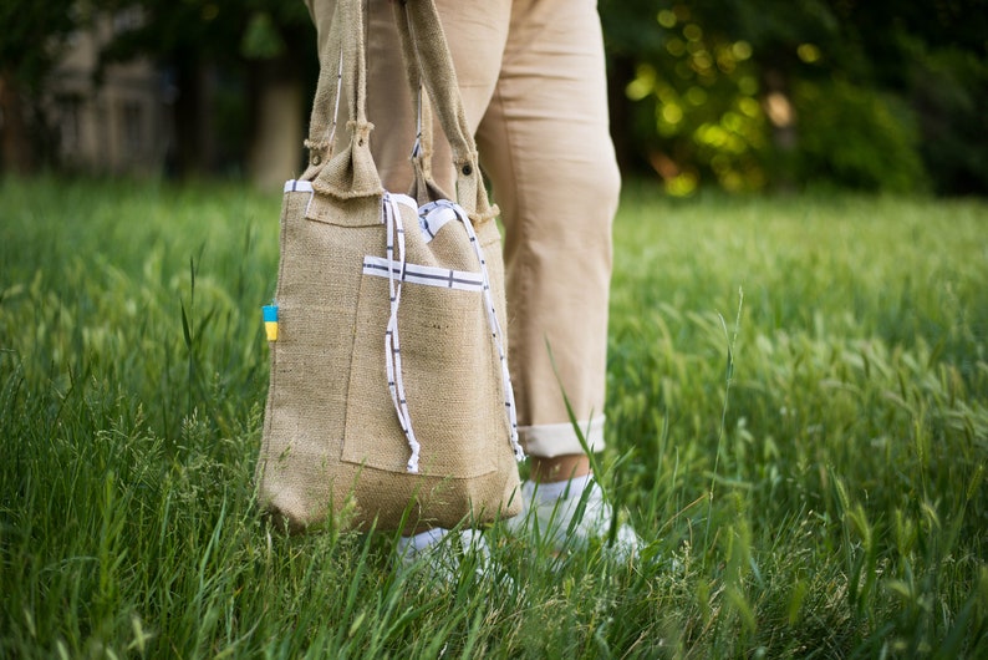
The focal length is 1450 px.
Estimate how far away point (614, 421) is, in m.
2.77
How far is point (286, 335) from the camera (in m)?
1.94
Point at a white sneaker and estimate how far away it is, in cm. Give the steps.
Position in the image: (573, 517)
Opposite edges: (521, 502), (640, 539)
Span in pixels = sqrt((640 - 521)**2 + (539 - 502)**2) = 125 px
Actual span ~ 19.3 cm
Depth = focal length * actual span / span in pixels = 1450 * 19.3 / 125 = 223.9 cm
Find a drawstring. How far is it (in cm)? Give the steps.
Position in the image: (392, 325)
Opposite edges: (390, 196), (412, 472)
Span in pixels = sqrt((412 - 390)**2 + (472 - 196)**2) = 277 px
Actual span ~ 37.1 cm
Depth = focal length * actual span / span in pixels = 1450 * 37.1 / 277 = 194.2 cm
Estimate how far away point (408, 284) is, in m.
1.94
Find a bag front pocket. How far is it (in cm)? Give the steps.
Position in the image: (427, 380)
Opposite edges: (414, 265), (434, 475)
Span in pixels = sqrt((434 - 414)**2 + (475 - 265)**2) = 211 px
Actual span ~ 28.3 cm
Depth = focal length * actual span / span in pixels = 1450 * 28.3 / 211 = 194.5 cm
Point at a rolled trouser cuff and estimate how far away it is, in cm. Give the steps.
Position in the image: (561, 438)
Opposite edges: (521, 442), (602, 435)
Span in pixels = sqrt((602 - 521)**2 + (442 - 435)**2) = 81 px
Actual span ~ 13.1 cm
Depth = focal length * actual span / span in pixels = 1450 * 13.1 / 81 = 234.5 cm
